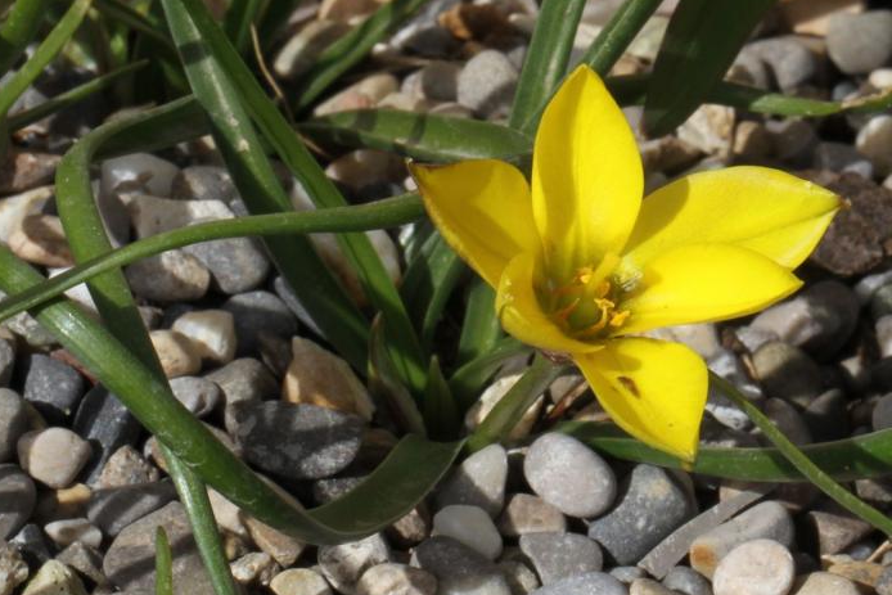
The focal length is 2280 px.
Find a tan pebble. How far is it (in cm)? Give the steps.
Location: (325, 382)
Endpoints: (291, 360), (375, 411)
Size in the image = √((375 − 291)² + (411 − 360)²) = 98 px
Actual size ≈ 1.4 cm
Distance = focal length × actual size / size in the image = 2280 × 1.4 / 98 = 32.6 cm
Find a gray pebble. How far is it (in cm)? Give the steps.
Location: (300, 440)
Endpoints: (238, 436), (360, 444)
Size in the image = √((360 − 238)² + (444 − 436)²) = 122 px
Actual size ≈ 1.7 cm
Distance = focal length × actual size / size in the image = 2280 × 1.7 / 122 = 31.8 cm
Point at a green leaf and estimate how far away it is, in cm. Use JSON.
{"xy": [300, 167], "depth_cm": 30.9}
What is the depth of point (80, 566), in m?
0.31
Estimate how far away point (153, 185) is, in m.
0.35
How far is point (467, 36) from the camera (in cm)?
39.8
